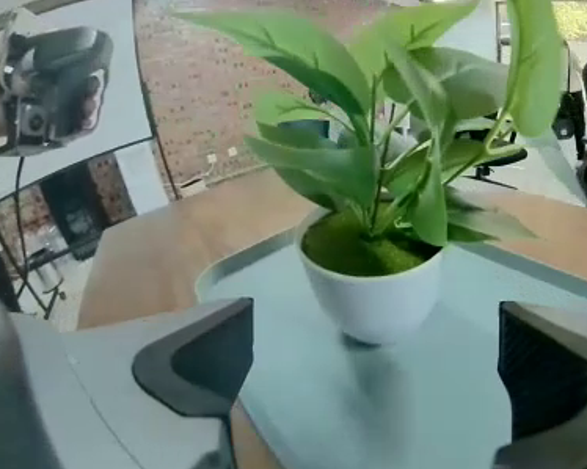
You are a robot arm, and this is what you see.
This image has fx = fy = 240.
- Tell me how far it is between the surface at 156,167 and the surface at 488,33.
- 579 cm
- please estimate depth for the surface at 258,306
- 22 cm
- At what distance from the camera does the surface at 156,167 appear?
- 221 cm
